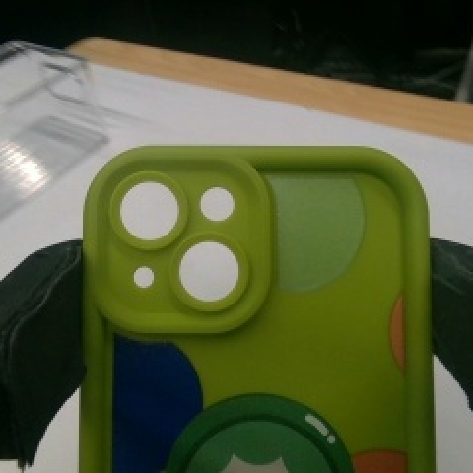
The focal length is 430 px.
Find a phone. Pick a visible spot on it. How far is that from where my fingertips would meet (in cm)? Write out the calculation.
Where the fingertips would meet: pixel (247, 261), depth ≈ 11.2 cm
Phone: pixel (259, 349), depth ≈ 8.7 cm
Forward = object depth - fingertip depth = 8.7 - 11.2 = -2.5 cm
Right of the fingertips ≈ 0.0 cm
Down from the fingertips ≈ 1.7 cm
Straight-line distance = √(forward² + right² + down²) = √((-2.5)² + 0.0² + 1.7²) = 3.0 cm
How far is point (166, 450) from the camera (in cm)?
8.8
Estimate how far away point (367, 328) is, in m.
0.086
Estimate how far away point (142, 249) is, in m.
0.089
